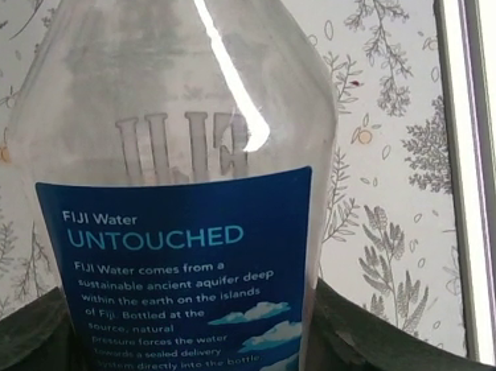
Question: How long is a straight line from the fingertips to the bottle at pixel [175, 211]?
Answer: Approximately 7.8 cm

